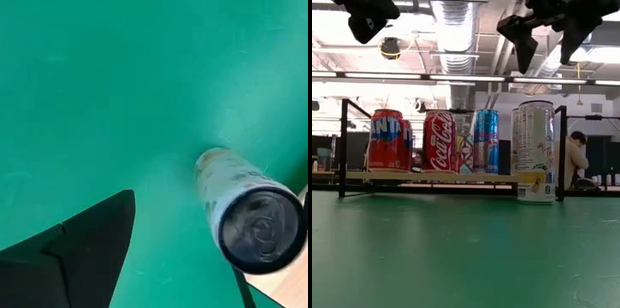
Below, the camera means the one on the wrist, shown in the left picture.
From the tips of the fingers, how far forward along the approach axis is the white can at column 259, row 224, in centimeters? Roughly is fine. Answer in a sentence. Along where the gripper points, the separation between its tips and the white can at column 259, row 224 is 5 cm.
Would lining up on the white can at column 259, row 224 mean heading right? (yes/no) yes
